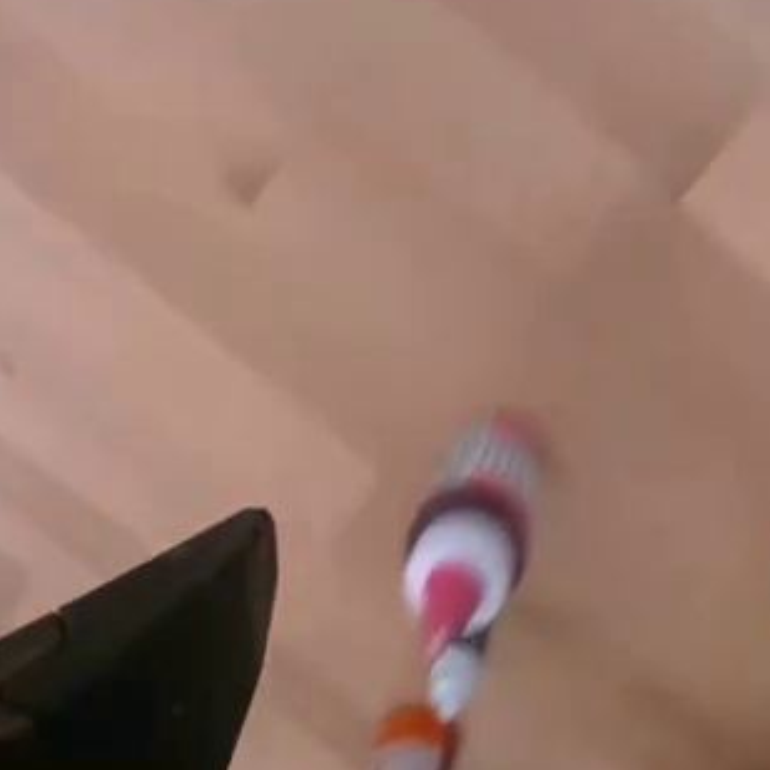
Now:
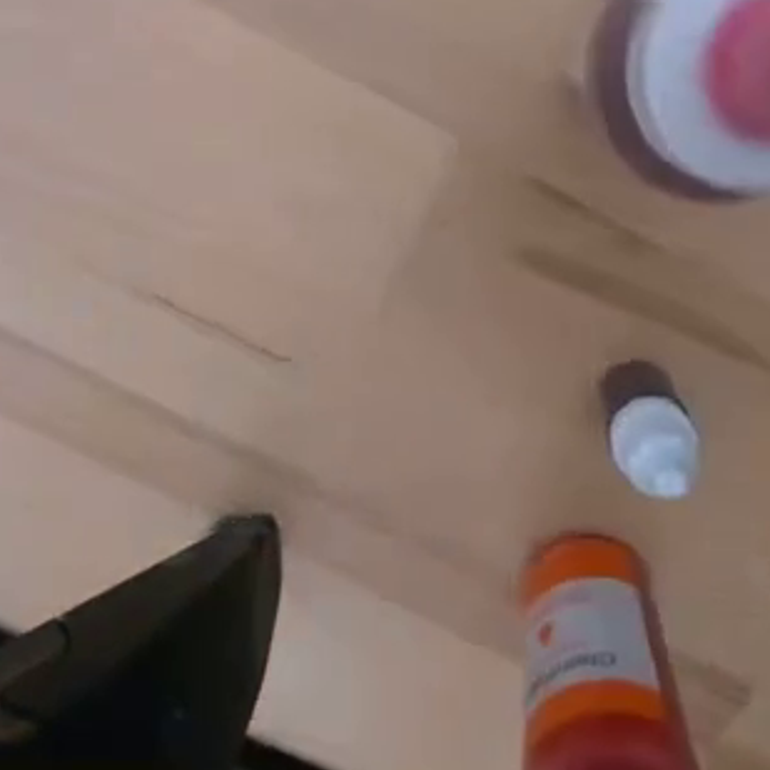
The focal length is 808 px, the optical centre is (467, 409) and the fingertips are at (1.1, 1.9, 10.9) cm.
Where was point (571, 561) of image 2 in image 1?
[407, 726]
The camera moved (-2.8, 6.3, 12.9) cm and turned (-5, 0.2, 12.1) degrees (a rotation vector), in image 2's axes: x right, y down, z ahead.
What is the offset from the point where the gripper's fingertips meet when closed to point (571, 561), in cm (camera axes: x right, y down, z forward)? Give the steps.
In image 1: (407, 726)
Lens distortion: small
With the camera's turn undone = (407, 726) rotated by (5, -0.2, -12.1) degrees = (465, 653)
Disparity in x = 465 - 571 = -106 px
Pixels from centre = 465 - 467 = -2 px
Depth = (focal length · move right - pixels from centre · move ahead) / disparity = (808 · (-2.8) - (-2) · 12.9) / (-106) = (-2262.4 - (-25.8)) / (-106) = -2236.6 / (-106) = 21.1 cm
Right of the camera = (x - centre x) · depth / focal length = (571 - 467) · 21.1 / 808 = 2.7 cm
Down from the camera = (y - centre y) · depth / focal length = (561 - 409) · 21.1 / 808 = 4.0 cm
Offset = (right, down, depth) - fingertips = (2.7, 4.0, 21.1) - (1.1, 1.9, 10.9) = (1.6, 2.1, 10.2) cm
Between the fingers? no
